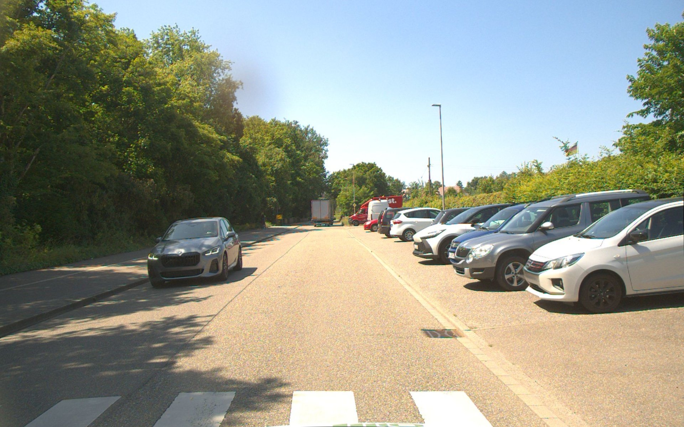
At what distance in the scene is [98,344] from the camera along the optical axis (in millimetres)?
7244

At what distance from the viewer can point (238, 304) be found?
391 inches

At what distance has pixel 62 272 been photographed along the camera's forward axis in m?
17.1

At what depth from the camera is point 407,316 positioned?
28.7ft

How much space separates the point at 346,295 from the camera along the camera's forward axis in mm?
10993

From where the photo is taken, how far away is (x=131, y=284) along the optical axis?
46.6 ft

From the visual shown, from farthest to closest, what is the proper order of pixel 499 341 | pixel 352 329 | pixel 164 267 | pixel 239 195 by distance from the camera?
pixel 239 195 → pixel 164 267 → pixel 352 329 → pixel 499 341

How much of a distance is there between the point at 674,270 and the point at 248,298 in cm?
699

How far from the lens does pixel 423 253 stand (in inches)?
667

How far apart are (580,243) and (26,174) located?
20707mm

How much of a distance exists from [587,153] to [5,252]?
20.5m

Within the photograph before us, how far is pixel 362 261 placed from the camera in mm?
18697

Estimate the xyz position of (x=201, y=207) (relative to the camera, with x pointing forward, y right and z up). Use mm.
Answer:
(45233, -11475, 197)

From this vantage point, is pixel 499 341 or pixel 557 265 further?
pixel 557 265

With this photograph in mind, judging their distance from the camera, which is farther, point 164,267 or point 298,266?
point 298,266

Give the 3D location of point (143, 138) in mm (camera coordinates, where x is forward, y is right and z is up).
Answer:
(32677, -11630, 3848)

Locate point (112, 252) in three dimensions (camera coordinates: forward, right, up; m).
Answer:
(24.76, -10.13, -1.74)

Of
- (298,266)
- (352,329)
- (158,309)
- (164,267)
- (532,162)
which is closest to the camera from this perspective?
(352,329)

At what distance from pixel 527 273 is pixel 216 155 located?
1585 inches

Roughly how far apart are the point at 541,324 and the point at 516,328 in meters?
0.34

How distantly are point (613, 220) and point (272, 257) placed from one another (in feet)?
47.1

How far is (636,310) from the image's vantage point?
7.92 m

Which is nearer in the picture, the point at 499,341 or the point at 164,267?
the point at 499,341
